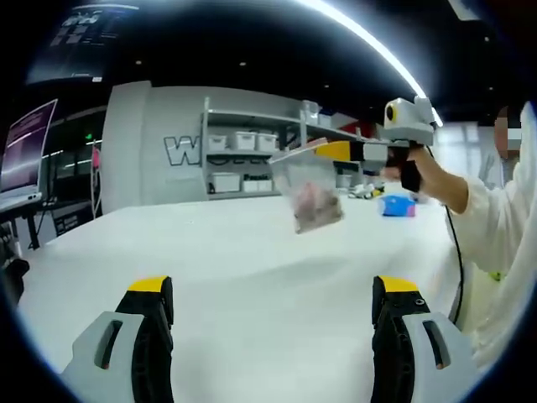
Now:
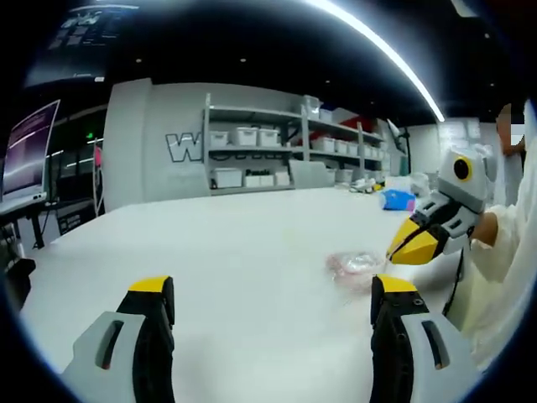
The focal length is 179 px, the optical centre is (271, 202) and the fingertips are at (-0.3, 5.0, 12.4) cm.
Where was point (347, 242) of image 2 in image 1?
[348, 247]
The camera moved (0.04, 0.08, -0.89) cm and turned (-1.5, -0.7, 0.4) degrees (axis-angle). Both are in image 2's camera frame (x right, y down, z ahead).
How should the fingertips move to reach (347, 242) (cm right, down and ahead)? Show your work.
Match in image 1: (348, 247)
Lens distortion: small
With the camera's turn undone = (348, 247) rotated by (1.5, 0.7, -0.4) degrees = (350, 242)
Parallax in x = 350 - 347 = 3 px, too small to triangulate
Depth ~ 29.9 cm
Right of the camera ~ 13.8 cm
Down from the camera ~ 7.3 cm
Offset = (right, down, depth) - fingertips = (13.8, 7.3, 29.9) - (-0.3, 5.0, 12.4) = (14.1, 2.3, 17.5) cm
Between the fingers? no
